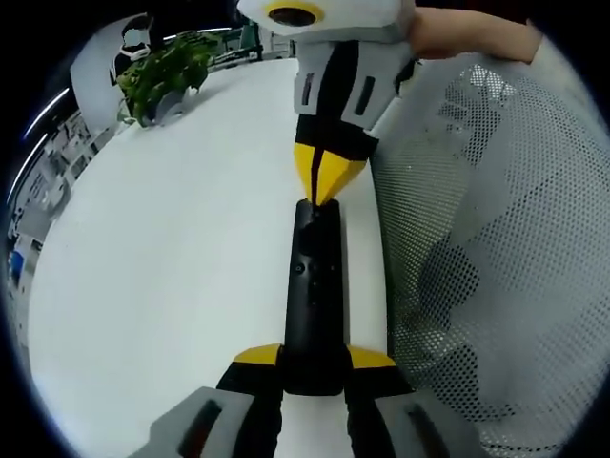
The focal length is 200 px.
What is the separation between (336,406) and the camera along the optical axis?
10.4cm

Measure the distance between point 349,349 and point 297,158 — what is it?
13.2 centimetres

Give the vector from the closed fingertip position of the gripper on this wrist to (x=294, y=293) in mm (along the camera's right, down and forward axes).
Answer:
(-12, -19, 6)

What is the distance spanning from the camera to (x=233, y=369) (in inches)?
2.72

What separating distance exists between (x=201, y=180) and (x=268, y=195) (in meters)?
0.101

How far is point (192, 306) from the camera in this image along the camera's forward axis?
13.9 centimetres

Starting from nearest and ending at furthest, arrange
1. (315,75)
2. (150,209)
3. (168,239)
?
(315,75) < (168,239) < (150,209)

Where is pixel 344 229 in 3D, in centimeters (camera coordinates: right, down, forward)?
(2.5, -1.4, 17.5)

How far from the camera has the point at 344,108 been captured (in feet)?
0.334

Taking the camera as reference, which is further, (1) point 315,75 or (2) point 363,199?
(2) point 363,199

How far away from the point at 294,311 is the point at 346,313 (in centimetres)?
3.9

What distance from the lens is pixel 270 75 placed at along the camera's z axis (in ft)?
1.711

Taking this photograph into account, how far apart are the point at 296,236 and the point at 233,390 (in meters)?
0.116

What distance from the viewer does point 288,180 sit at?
0.682 ft

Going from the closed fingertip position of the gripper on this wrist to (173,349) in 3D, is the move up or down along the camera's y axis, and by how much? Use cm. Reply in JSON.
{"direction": "down", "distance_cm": 3.5}

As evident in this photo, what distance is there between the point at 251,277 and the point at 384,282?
105mm

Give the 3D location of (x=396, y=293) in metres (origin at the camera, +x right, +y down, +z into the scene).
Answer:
(0.067, 0.040, 0.157)

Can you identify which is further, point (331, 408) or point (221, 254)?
point (221, 254)

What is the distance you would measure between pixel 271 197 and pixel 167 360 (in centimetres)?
18.3

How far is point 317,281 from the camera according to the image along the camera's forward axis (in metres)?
0.130

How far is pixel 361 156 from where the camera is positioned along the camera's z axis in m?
0.115

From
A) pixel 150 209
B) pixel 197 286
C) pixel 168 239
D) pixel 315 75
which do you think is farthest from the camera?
pixel 150 209

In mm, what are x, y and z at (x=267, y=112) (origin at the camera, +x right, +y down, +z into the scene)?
(-93, -255, 315)

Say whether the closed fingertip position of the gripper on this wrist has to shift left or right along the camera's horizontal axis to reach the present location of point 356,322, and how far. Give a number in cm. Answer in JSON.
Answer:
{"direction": "right", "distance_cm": 3.2}

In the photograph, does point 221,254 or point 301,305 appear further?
point 221,254

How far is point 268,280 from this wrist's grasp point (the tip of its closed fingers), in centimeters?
5.1

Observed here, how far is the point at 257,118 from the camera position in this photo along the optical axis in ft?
0.982
